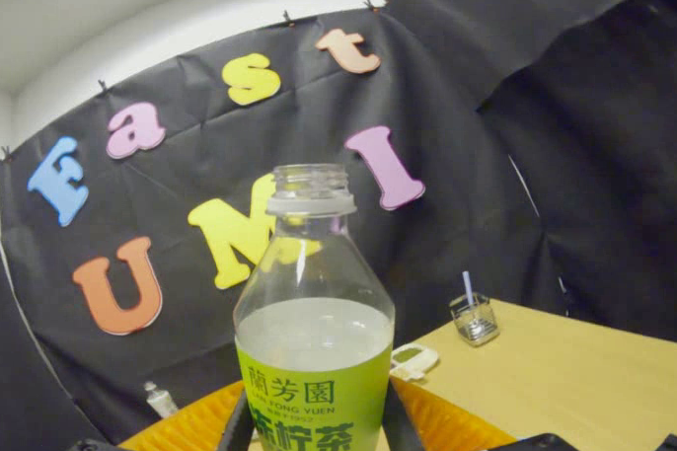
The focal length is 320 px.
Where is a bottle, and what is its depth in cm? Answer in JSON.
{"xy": [313, 319], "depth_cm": 9.8}
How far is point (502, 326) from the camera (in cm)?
63.1
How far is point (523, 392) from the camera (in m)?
0.370
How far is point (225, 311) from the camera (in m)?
0.869
